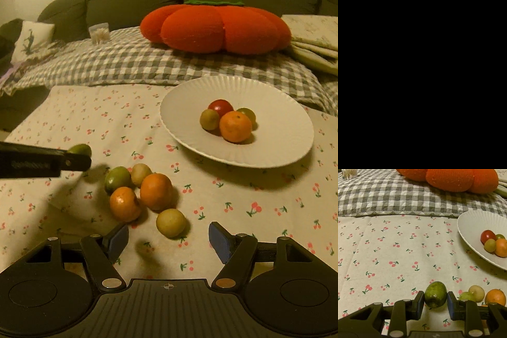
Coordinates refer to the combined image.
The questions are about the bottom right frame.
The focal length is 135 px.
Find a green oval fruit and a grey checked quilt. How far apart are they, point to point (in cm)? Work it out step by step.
Green oval fruit: pixel (435, 294), depth ≈ 14.4 cm
Grey checked quilt: pixel (365, 195), depth ≈ 29.9 cm
Difference in the image plane ≈ 29.1 cm
Depth difference = 29.9 − 14.4 = 15.5 cm
Distance = √(difference in the image plane² + depth difference²) = √(29.1² + 15.5²) = 33.0 cm
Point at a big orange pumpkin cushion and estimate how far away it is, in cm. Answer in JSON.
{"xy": [446, 172], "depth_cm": 28.3}
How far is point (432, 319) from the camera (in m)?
0.18
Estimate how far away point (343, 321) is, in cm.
6.0
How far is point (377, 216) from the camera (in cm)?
31.8
